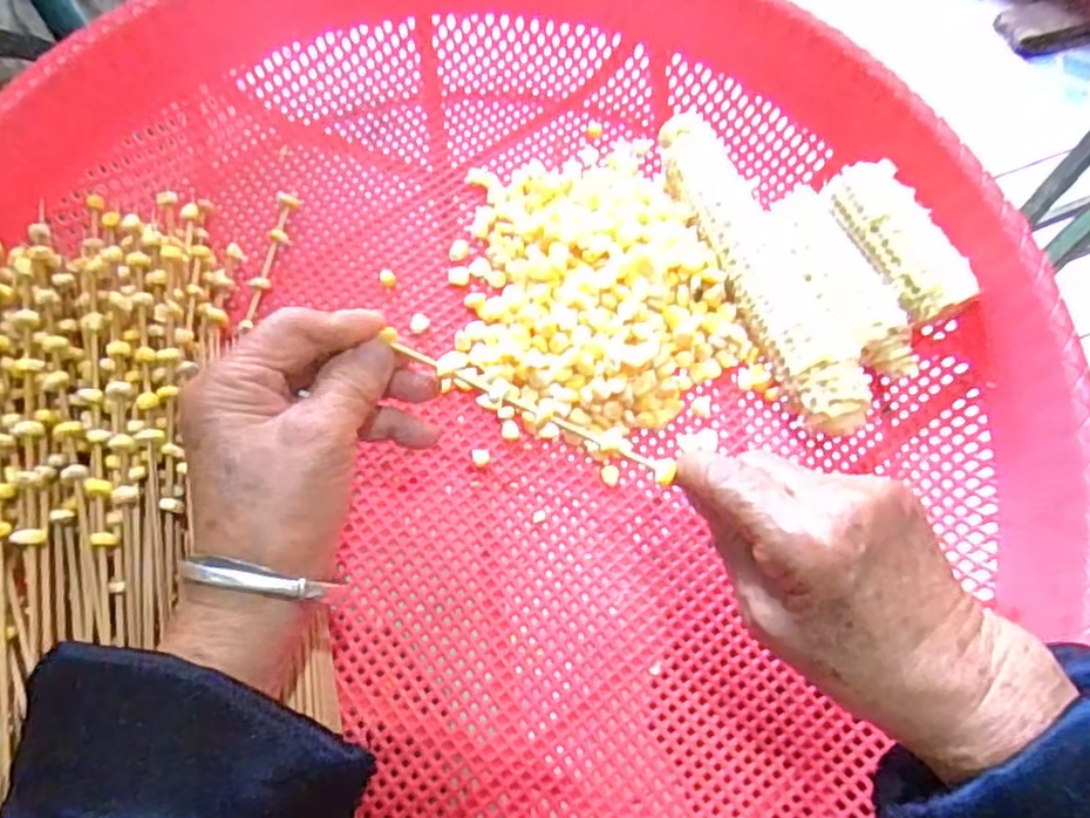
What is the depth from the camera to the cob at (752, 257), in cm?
38.2
